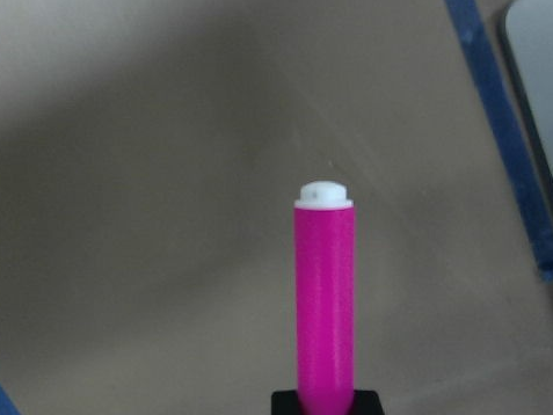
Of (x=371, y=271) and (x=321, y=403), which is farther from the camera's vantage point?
(x=371, y=271)

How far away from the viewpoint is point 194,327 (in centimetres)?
22.6

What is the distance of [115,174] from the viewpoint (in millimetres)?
210

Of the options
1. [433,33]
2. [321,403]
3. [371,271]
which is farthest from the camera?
[371,271]

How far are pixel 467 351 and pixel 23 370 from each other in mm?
192

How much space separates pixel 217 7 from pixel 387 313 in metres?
0.136

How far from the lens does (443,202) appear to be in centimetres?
21.0

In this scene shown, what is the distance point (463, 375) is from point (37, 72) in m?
0.210

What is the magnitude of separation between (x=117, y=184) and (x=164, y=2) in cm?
7.0

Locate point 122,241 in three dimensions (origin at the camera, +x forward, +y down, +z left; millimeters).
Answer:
(217, 14, 62)

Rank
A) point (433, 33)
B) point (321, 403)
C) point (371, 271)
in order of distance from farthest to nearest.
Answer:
point (371, 271)
point (433, 33)
point (321, 403)

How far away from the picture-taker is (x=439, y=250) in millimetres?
215

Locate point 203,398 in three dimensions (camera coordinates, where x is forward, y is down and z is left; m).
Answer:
(0.234, 0.084, 0.032)

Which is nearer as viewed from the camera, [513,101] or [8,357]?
[513,101]

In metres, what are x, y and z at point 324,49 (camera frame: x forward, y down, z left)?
(0.198, -0.057, -0.017)

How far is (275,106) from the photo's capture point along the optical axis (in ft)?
0.666

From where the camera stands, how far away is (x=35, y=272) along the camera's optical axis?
22.1 cm

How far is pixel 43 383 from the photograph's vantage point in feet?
0.766

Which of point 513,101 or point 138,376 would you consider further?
point 138,376

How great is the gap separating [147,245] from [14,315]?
0.218 ft

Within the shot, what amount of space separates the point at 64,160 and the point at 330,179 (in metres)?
0.103

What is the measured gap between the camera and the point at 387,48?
19.7 centimetres

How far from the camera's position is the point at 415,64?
19.8 centimetres
